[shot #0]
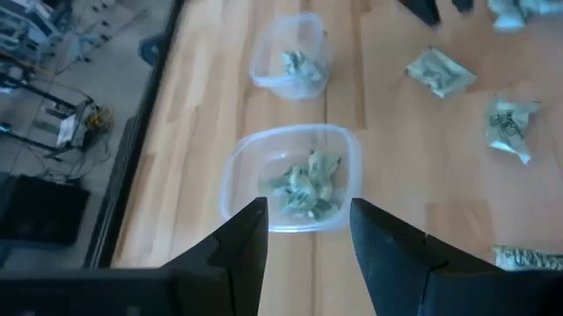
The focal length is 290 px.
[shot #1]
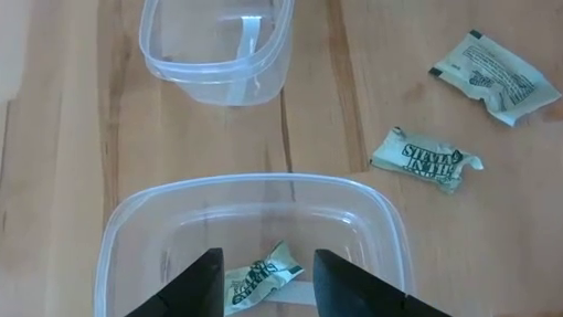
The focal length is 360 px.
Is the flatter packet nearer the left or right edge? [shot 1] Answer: right
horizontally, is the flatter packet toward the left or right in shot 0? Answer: right
